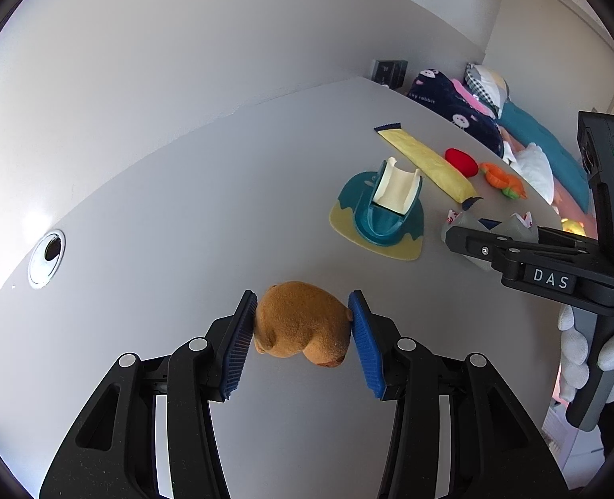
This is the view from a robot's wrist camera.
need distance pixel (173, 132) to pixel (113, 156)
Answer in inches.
2.9
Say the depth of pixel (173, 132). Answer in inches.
8.7
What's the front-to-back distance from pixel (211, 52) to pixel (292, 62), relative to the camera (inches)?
3.5
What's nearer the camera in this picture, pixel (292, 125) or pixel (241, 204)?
pixel (241, 204)
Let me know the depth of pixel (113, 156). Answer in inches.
7.0
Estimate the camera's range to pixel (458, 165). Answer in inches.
9.4
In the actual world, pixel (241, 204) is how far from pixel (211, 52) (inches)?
7.0
